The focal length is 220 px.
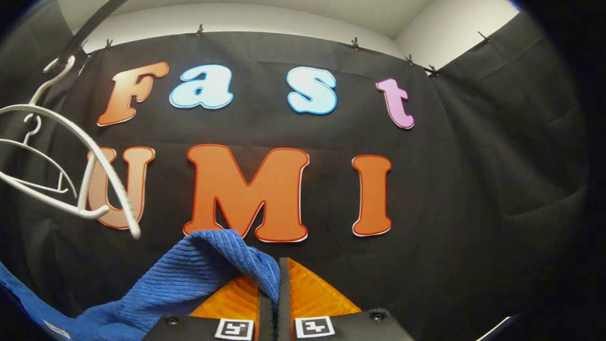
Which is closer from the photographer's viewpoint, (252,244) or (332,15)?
(252,244)

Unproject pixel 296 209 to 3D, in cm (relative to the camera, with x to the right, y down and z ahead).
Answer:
(-1.7, 12.7, 60.0)

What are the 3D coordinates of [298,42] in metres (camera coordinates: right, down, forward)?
(0.004, -0.694, 0.851)

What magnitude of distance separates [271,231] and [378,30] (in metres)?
2.706

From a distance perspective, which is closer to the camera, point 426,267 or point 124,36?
point 426,267

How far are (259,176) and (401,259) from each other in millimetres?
585

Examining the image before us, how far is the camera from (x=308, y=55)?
827 millimetres

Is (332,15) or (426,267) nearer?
(426,267)

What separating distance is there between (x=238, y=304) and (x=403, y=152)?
814 millimetres

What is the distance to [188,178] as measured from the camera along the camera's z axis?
22.12 inches

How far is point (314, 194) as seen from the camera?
0.624 metres

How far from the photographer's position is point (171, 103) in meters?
0.622

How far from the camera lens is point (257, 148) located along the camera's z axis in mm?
635

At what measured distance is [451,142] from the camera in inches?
34.43

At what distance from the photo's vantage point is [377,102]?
812 mm

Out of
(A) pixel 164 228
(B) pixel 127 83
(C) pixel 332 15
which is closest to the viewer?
(A) pixel 164 228

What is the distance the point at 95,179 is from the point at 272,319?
0.832m

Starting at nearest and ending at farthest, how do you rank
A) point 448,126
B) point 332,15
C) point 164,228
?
1. point 164,228
2. point 448,126
3. point 332,15

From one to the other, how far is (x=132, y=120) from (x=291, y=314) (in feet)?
2.720

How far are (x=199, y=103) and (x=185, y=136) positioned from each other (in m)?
0.151

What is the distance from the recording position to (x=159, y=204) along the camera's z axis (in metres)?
0.519

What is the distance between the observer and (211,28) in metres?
1.175

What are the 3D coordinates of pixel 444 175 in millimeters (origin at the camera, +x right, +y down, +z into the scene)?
(634, 24, 792)
